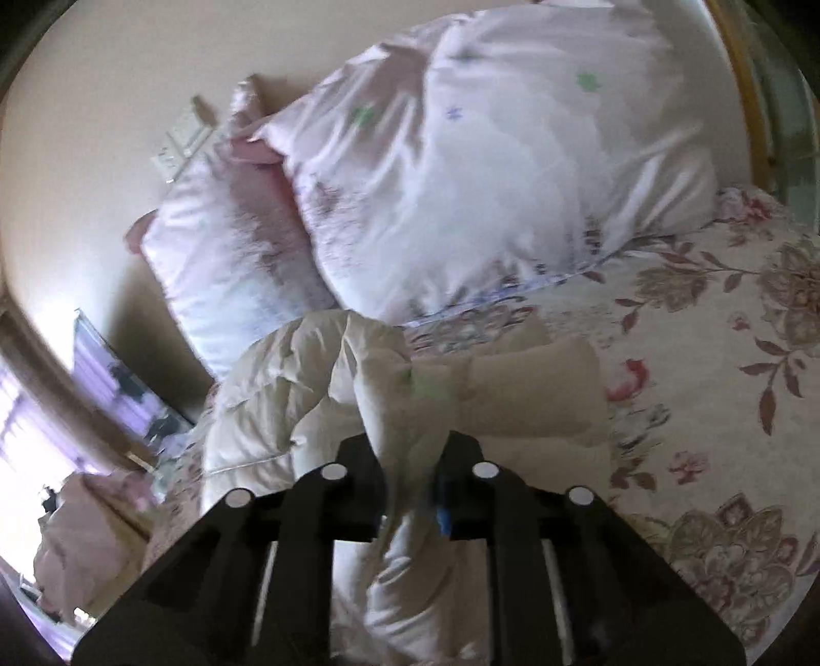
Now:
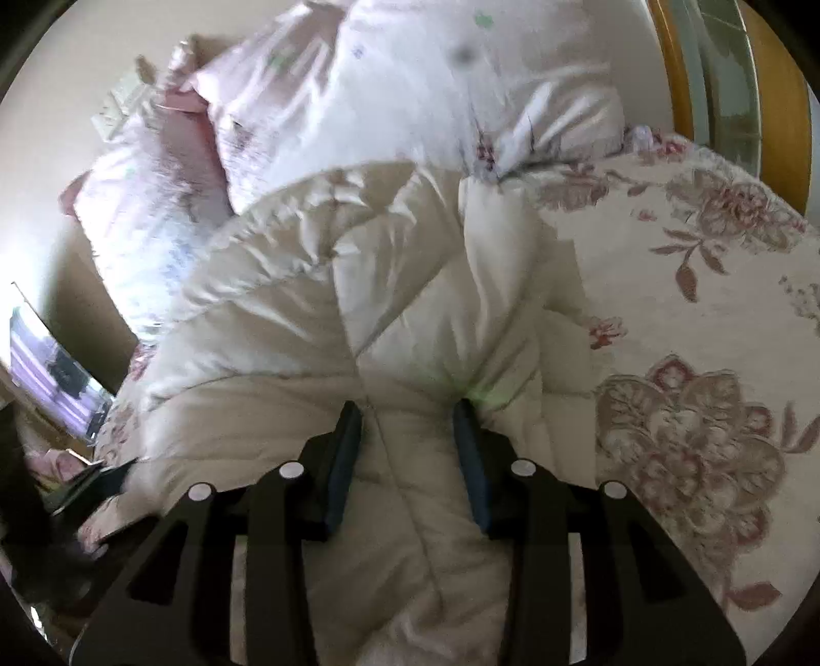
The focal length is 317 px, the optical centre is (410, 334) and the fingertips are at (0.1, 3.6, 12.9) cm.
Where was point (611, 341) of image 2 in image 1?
[695, 478]
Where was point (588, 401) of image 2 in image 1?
[664, 532]
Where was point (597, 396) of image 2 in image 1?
[673, 530]
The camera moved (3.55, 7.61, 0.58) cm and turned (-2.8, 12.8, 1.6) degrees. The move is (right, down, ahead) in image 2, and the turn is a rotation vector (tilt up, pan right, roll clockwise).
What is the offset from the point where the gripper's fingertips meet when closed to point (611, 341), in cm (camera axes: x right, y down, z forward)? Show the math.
Same point in image 1: (695, 478)
Lens distortion: too large to triangulate
Depth by eye ≈ 15.8 cm
Right of the camera ≈ 11.8 cm
Down from the camera ≈ 0.4 cm
From the fingertips = (right, down, depth) − fingertips = (11.8, 0.4, 15.8) − (0.1, 3.6, 12.9) = (11.7, -3.2, 2.9) cm
Between the fingers? no
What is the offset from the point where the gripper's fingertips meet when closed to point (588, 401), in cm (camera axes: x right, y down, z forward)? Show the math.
Same point in image 1: (664, 532)
Lens distortion: too large to triangulate
Depth by eye ≈ 13.1 cm
Right of the camera ≈ 8.5 cm
Down from the camera ≈ 3.2 cm
From the fingertips = (right, down, depth) − fingertips = (8.5, 3.2, 13.1) − (0.1, 3.6, 12.9) = (8.4, -0.4, 0.2) cm
Between the fingers? no
